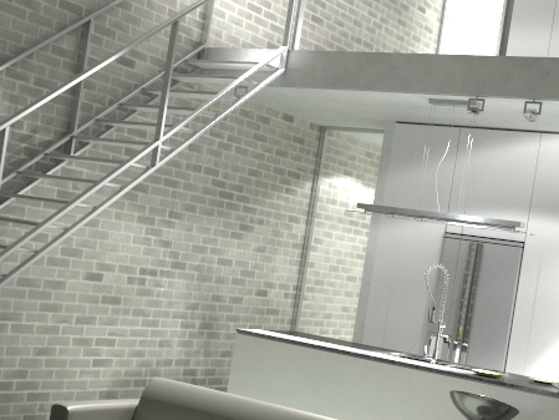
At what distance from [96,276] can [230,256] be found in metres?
1.82

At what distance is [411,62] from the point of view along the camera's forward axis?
338 inches

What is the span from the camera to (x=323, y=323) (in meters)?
11.2

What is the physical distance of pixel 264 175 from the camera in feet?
35.3

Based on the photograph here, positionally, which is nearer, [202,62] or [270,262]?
[202,62]

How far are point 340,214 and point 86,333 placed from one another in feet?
11.0

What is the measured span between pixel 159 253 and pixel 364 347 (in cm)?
201

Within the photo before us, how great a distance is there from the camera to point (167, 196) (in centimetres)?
957

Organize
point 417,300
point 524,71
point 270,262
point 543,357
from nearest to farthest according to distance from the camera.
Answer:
point 524,71
point 543,357
point 417,300
point 270,262

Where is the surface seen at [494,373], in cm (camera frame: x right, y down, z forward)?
(153, 116, 778)

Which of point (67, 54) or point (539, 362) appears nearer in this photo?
point (67, 54)

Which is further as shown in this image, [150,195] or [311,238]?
[311,238]

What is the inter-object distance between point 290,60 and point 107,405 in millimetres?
3646

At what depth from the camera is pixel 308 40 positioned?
1114 centimetres

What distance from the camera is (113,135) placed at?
8936 millimetres

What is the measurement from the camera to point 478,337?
377 inches

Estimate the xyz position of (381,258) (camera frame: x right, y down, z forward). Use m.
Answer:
(0.95, 0.45, 10.22)

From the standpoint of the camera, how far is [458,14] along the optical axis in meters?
13.4

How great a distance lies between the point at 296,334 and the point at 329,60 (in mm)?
2247

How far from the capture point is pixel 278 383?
8.43 meters

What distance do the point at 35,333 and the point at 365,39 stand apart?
538 centimetres

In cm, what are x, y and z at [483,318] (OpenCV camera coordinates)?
(178, 94, 956)

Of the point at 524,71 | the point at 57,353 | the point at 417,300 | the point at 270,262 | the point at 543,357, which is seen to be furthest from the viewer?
the point at 270,262
